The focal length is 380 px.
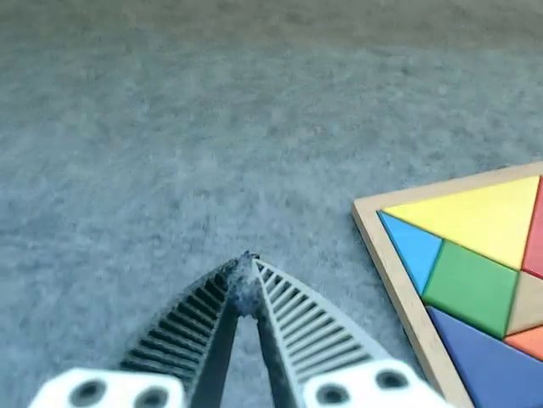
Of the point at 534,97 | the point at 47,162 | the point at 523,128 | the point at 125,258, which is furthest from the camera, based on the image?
the point at 534,97

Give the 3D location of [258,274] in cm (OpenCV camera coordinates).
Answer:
(-0.4, 2.1, 11.6)

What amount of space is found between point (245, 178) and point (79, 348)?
0.12 meters

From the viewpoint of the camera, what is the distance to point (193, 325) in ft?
0.31

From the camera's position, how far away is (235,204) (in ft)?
0.69

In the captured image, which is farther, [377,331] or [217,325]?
[377,331]

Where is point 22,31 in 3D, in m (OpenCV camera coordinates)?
(-0.209, -0.145, 0.320)

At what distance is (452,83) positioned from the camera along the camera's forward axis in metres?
0.28

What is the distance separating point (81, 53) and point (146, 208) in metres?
0.17

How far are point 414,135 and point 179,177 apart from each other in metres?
0.15

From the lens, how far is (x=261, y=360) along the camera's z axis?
16.3 centimetres

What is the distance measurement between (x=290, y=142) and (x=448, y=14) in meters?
0.22

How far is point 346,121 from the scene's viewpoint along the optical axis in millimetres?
254

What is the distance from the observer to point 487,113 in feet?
0.85

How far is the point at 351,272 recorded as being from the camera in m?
0.19

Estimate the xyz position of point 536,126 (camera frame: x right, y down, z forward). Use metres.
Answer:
(0.175, -0.051, 0.253)

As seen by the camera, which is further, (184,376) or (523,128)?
(523,128)

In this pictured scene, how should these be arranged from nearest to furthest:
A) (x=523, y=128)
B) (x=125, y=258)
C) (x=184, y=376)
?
(x=184, y=376), (x=125, y=258), (x=523, y=128)

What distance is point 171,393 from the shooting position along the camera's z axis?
0.234 feet

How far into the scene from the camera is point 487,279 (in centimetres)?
17.6

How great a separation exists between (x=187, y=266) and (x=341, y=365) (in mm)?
122

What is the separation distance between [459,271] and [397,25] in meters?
0.24

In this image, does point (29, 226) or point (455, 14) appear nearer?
point (29, 226)
